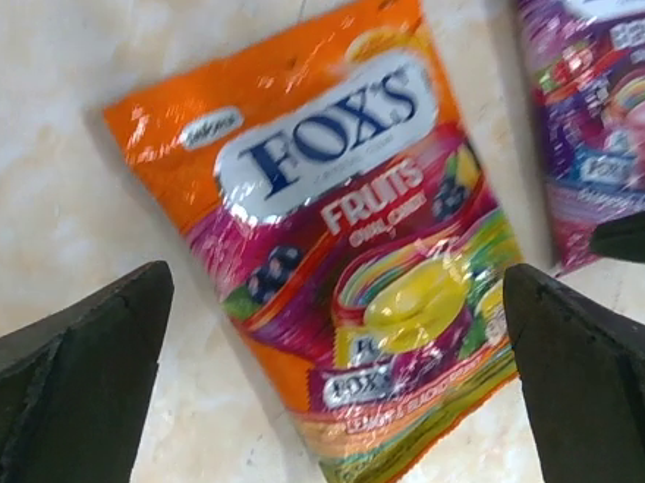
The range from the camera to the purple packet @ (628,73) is 0.256 metres.
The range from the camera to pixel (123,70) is 0.200 metres.
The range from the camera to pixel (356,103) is 0.215 metres.
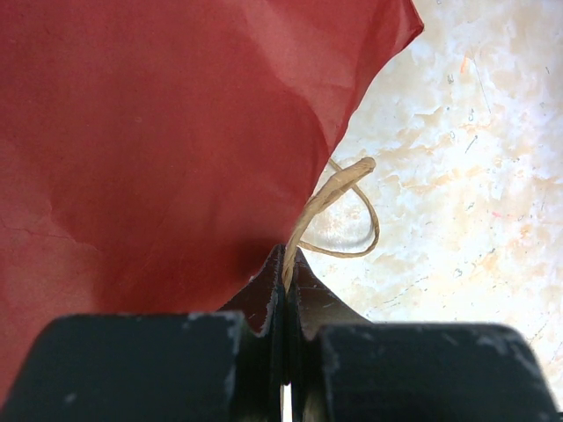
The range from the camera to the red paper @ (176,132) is 0.177 metres.
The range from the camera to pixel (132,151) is 0.175 metres.
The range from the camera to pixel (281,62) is 0.177 metres.
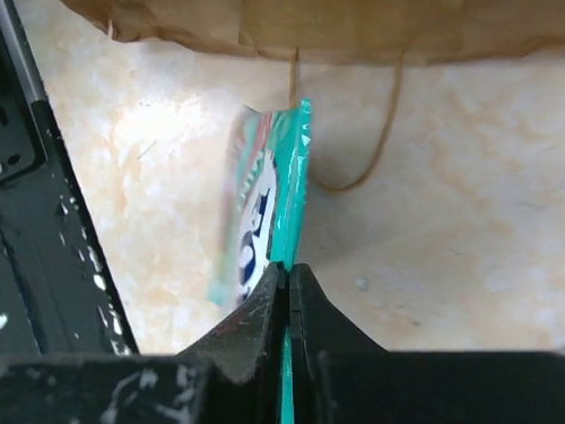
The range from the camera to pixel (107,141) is 0.333 metres.
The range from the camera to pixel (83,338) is 0.326 metres.
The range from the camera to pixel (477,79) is 0.288 metres.
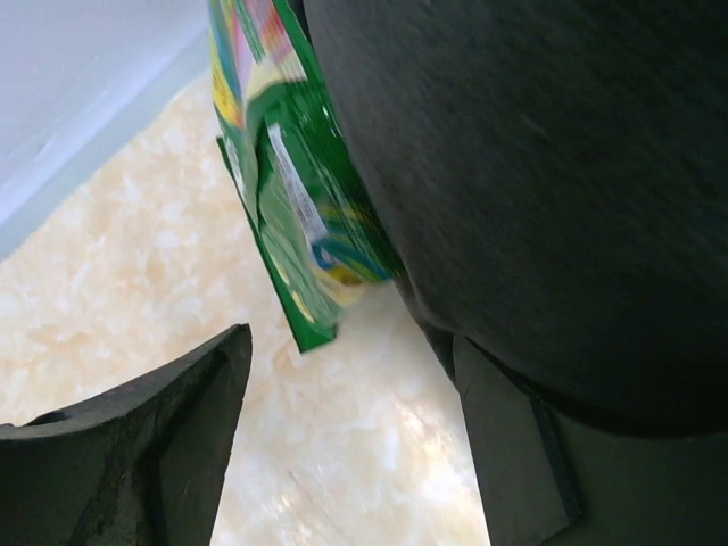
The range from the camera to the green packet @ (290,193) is 0.135 metres.
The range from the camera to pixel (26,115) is 0.270 metres.
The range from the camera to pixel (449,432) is 0.242 metres.
